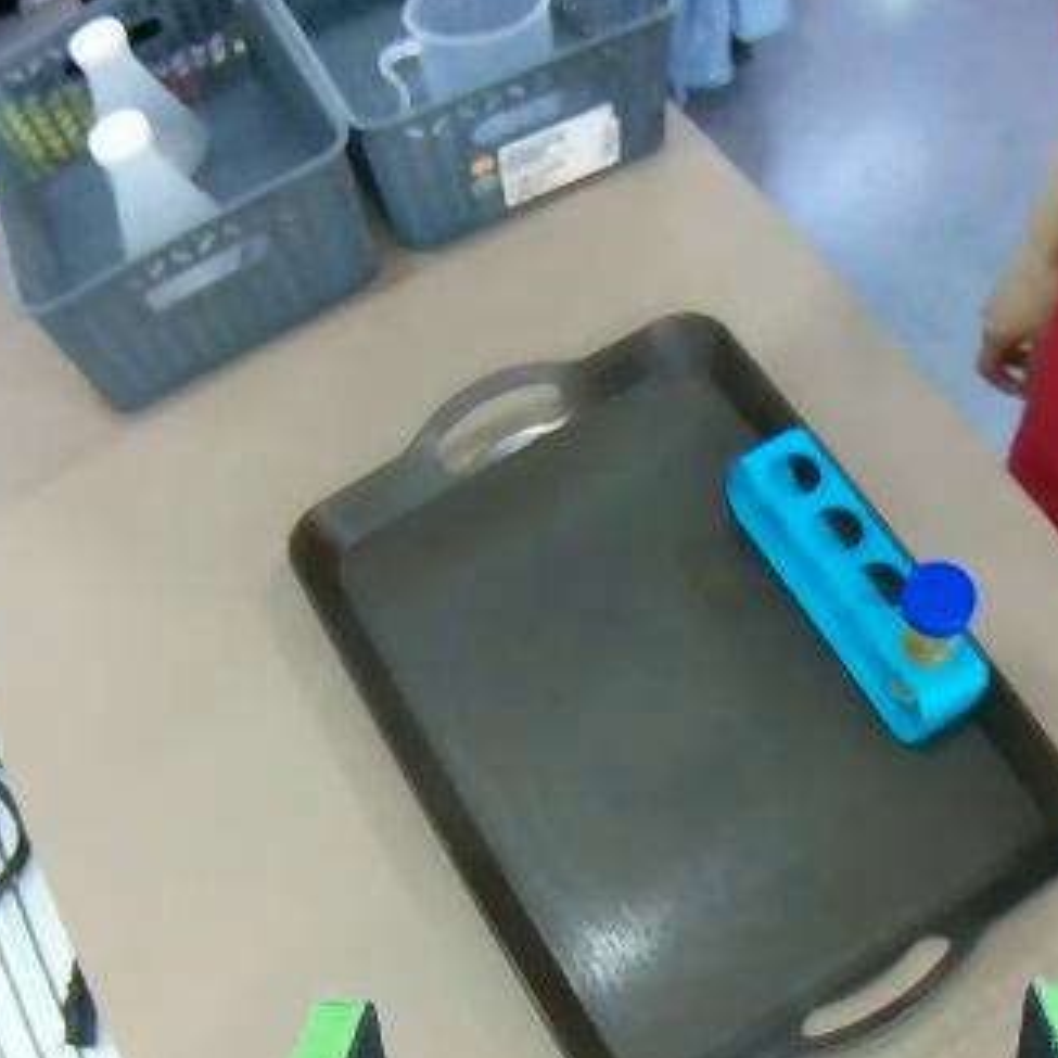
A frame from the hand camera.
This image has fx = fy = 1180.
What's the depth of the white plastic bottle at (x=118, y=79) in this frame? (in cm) Roughly 67.9 cm
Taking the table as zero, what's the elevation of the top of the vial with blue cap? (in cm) Roughly 11.9 cm
